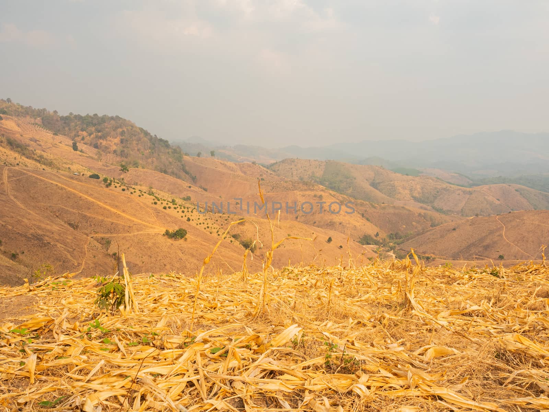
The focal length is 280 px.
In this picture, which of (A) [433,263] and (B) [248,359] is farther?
(A) [433,263]

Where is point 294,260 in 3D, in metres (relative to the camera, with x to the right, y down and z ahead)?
(2.46, 6.68, 34.94)

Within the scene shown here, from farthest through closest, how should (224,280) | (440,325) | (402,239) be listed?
(402,239) → (224,280) → (440,325)

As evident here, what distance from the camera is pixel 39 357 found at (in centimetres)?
213

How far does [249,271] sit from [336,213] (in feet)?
134

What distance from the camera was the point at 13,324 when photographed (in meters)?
2.75

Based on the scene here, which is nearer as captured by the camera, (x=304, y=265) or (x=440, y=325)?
(x=440, y=325)

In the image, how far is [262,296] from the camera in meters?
3.29

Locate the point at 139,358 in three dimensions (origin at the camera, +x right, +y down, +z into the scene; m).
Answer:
(-0.97, 1.09, 2.04)

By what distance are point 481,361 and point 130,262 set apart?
91.0 ft

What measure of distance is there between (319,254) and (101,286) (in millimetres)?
3598

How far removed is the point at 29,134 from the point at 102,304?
85540 millimetres

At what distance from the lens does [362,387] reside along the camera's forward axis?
175cm

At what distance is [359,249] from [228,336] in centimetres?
4760

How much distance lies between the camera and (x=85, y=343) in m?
2.26

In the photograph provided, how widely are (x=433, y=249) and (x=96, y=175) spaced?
56.5 m

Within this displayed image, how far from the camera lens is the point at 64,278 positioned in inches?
197

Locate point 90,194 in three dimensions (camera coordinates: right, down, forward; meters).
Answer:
(-21.09, -1.31, 32.53)

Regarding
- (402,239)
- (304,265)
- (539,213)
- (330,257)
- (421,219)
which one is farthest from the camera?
(421,219)

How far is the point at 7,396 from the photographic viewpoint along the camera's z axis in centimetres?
162

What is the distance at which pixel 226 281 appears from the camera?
473cm

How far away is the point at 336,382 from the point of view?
6.05 feet

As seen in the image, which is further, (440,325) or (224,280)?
(224,280)
